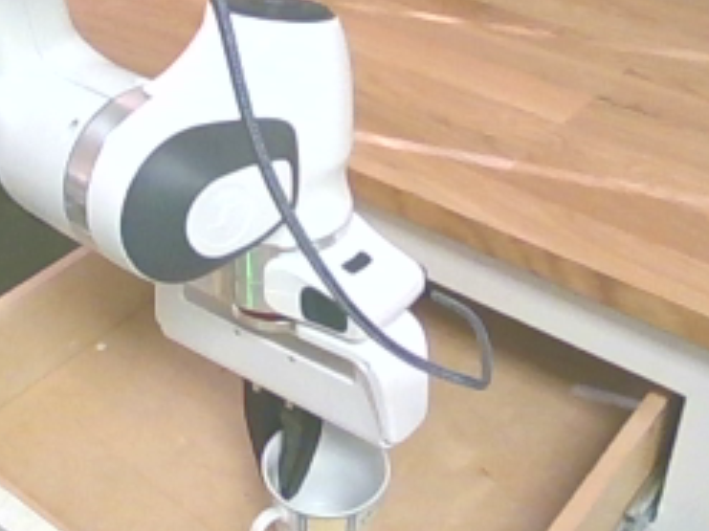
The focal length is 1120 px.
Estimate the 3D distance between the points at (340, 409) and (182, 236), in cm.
18.5
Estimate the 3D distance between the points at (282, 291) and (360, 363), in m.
0.059
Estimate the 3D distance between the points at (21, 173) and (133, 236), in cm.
8.9
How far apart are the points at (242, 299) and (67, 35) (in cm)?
18.0
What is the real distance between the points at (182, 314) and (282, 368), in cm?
8.8
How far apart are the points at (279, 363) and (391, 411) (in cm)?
8.5
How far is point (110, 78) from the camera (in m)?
0.593
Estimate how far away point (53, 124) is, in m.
0.576
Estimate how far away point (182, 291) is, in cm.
73.1
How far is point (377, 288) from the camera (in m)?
0.626
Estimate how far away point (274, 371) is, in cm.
69.2
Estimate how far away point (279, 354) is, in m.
0.682
